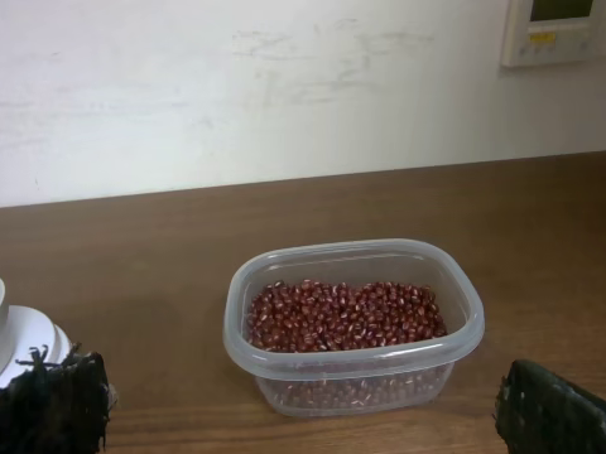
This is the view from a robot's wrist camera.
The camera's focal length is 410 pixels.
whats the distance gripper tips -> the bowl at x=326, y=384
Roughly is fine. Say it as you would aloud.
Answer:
Sixteen centimetres
